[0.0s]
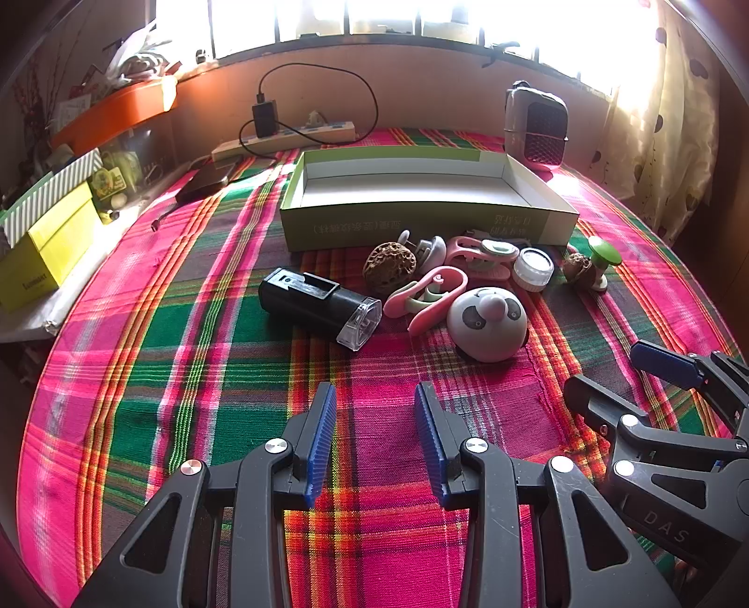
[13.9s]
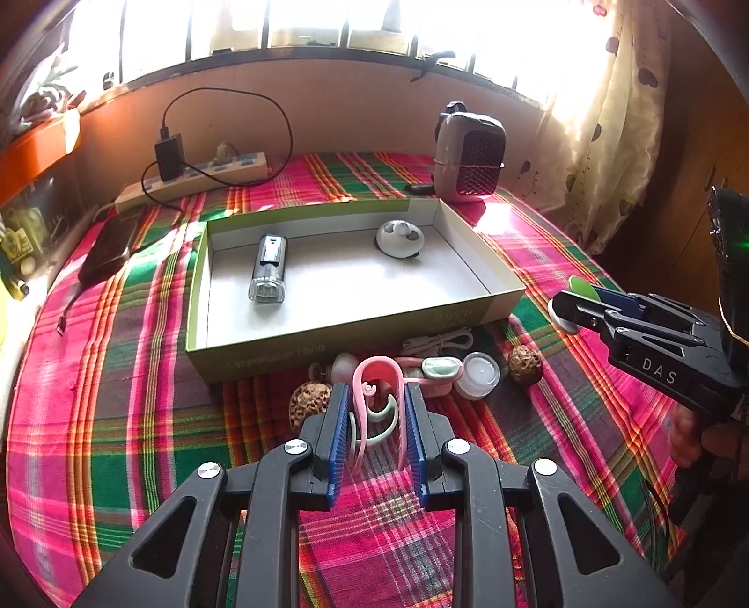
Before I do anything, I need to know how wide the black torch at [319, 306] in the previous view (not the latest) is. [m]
0.026 m
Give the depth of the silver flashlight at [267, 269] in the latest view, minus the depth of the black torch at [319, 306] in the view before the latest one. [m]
0.062 m
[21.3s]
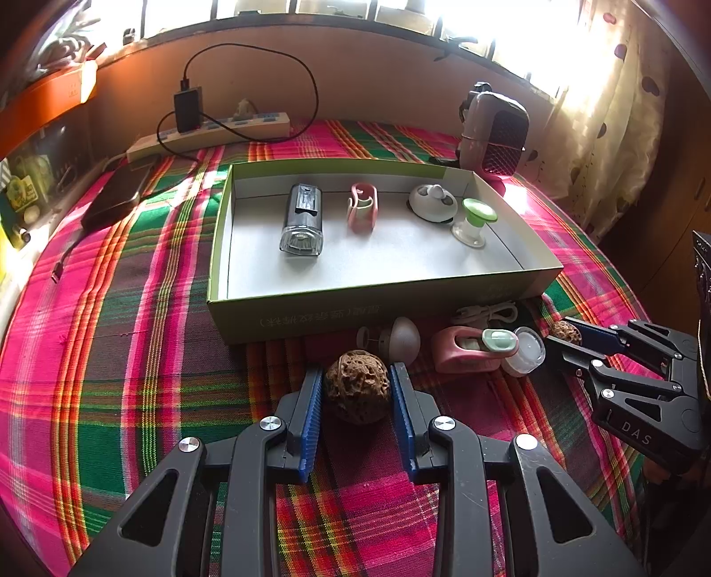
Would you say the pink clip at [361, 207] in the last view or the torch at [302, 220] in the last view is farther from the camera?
The pink clip
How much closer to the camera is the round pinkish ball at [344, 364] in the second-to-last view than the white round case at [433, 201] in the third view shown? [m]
0.067 m
